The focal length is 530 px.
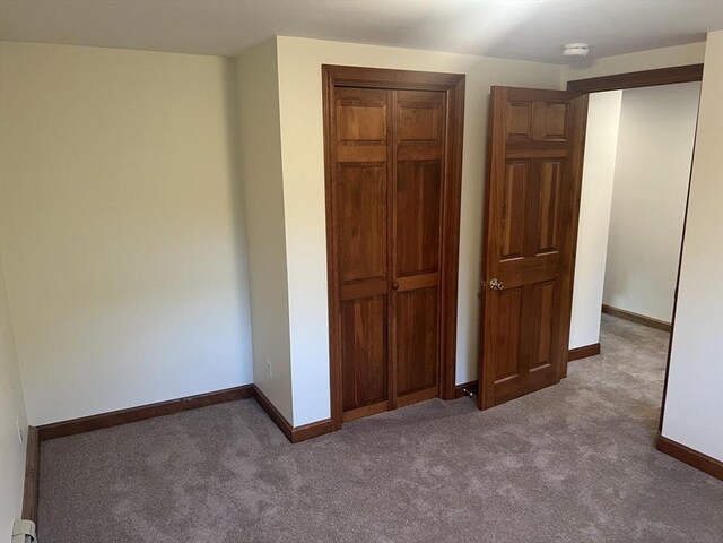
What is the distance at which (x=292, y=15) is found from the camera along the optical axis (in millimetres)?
2299

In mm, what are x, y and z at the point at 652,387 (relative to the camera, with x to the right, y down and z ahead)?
(2149, 855, 3893)

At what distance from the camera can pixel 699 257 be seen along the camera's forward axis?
2.77 meters

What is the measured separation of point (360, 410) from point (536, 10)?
246cm

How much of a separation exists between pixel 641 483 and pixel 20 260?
3.64 m

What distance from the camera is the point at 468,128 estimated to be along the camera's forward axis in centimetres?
340

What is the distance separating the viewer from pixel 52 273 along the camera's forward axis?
3.12 meters

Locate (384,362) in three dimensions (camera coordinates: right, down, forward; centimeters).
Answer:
(15, 60, 348)

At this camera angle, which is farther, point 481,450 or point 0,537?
point 481,450

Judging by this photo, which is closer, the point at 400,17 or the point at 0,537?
the point at 0,537

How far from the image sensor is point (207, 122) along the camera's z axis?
133 inches

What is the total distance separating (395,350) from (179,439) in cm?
147

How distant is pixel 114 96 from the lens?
3.10 meters

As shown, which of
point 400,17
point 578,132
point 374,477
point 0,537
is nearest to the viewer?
point 0,537

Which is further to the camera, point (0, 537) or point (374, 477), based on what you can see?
point (374, 477)

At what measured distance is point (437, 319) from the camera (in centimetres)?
363

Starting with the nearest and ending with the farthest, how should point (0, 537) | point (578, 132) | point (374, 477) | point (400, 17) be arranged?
point (0, 537)
point (400, 17)
point (374, 477)
point (578, 132)

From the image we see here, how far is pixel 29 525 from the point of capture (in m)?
2.27

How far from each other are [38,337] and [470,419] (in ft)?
8.95

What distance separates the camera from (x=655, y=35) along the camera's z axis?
2.74m

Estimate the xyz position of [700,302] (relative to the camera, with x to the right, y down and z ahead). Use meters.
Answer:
(1.80, 0.16, 2.79)

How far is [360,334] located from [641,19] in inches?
87.4

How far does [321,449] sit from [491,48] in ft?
8.42
